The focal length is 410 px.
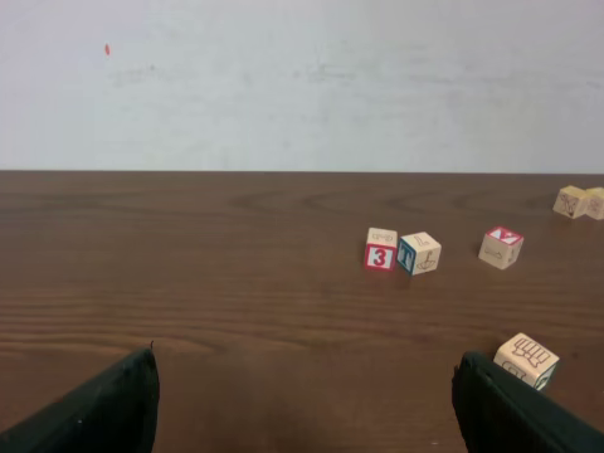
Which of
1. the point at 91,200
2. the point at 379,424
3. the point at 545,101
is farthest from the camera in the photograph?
the point at 545,101

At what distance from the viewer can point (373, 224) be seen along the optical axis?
1.609 ft

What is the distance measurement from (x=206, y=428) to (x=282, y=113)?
411 mm

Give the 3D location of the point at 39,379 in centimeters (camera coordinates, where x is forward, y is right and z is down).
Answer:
(28.8, -18.5, 10.8)

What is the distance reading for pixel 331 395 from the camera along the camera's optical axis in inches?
11.17

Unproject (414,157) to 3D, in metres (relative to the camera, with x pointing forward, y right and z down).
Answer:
(0.605, 0.167, -0.102)

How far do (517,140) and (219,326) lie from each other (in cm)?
51.5

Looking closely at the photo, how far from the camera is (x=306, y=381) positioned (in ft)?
0.963

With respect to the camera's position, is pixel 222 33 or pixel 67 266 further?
pixel 222 33

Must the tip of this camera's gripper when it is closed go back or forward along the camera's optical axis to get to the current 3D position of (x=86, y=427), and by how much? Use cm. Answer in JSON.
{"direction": "back", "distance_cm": 2.8}

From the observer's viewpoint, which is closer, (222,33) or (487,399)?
(487,399)

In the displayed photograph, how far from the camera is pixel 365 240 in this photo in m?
0.459

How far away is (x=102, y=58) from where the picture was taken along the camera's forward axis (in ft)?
1.690

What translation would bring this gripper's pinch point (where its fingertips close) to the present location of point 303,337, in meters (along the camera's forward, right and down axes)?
(0.235, 0.001, 0.056)

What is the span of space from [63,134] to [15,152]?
76 millimetres

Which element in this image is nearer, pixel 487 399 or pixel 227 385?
pixel 487 399

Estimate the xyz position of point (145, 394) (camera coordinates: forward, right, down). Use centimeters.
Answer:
(9.0, -3.5, 3.7)

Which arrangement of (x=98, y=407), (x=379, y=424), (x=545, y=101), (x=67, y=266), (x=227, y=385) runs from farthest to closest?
(x=545, y=101)
(x=67, y=266)
(x=227, y=385)
(x=379, y=424)
(x=98, y=407)

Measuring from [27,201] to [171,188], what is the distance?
0.176 metres

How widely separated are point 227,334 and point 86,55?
0.411 meters

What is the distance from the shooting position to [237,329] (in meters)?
0.336

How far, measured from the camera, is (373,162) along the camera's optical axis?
1.978 ft

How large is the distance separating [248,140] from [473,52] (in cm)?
32.3

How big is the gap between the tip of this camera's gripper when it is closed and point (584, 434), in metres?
0.055

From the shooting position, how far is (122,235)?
0.453 m

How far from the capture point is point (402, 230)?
0.478 m

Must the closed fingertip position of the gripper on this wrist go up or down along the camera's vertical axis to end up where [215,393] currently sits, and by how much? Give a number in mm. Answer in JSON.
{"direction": "down", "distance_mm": 82}
